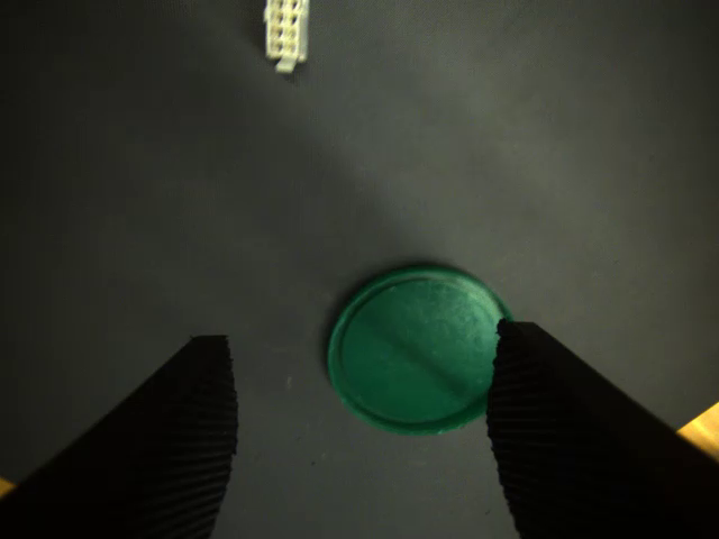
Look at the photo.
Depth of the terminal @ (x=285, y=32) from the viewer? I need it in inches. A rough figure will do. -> 9 inches.
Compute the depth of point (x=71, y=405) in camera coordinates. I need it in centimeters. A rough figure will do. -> 28 centimeters.
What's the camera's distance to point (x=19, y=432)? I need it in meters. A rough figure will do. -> 0.28 meters.
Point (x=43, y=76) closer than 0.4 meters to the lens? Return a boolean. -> True
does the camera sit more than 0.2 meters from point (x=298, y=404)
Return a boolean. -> True
